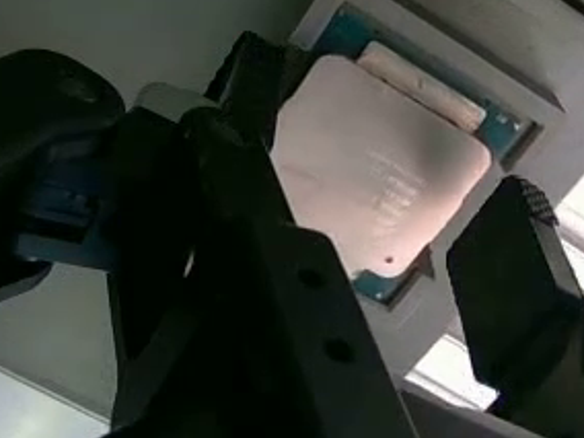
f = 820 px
In terms of distance to the camera, between the point at x=511, y=219 and the point at x=239, y=144 the larger belongs to the point at x=511, y=219.
The range from the camera to the point at x=402, y=140 is 164 millimeters.
Out of the point at x=334, y=270 and the point at x=227, y=11, closest to the camera is the point at x=334, y=270.
